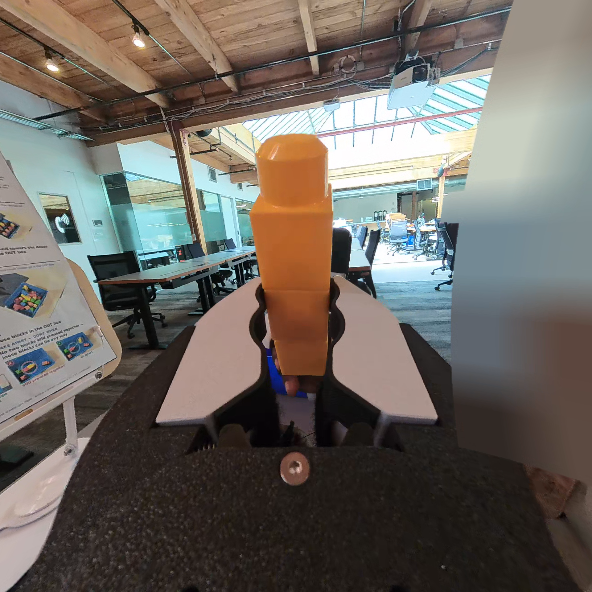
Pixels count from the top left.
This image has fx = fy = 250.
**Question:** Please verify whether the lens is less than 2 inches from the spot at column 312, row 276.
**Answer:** No

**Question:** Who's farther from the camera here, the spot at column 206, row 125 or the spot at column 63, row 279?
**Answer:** The spot at column 206, row 125, I'd say.

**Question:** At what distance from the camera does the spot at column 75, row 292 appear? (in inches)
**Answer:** I'd estimate 18 inches.

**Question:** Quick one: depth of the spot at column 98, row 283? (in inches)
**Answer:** 97 inches.

